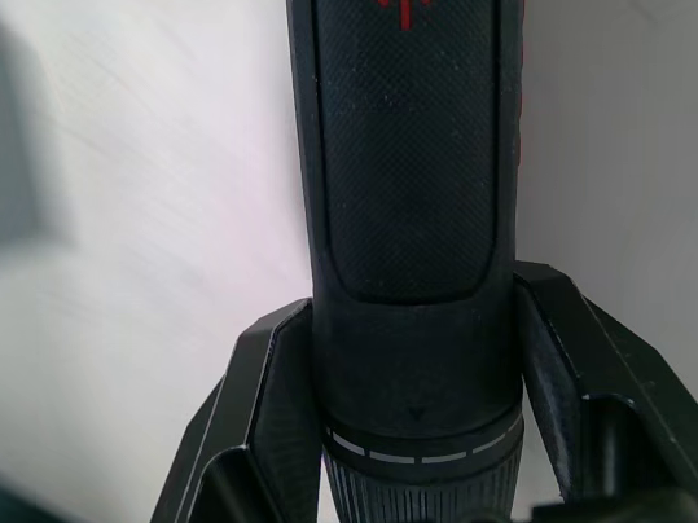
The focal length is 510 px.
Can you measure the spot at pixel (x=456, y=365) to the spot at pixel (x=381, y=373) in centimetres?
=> 1.1
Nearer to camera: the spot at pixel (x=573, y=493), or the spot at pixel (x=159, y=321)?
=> spot at pixel (x=573, y=493)
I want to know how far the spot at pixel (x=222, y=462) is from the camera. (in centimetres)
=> 6.2
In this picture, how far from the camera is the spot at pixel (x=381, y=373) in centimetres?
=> 7.8
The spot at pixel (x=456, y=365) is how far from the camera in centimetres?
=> 7.6
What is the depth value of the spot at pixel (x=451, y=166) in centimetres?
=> 6.8
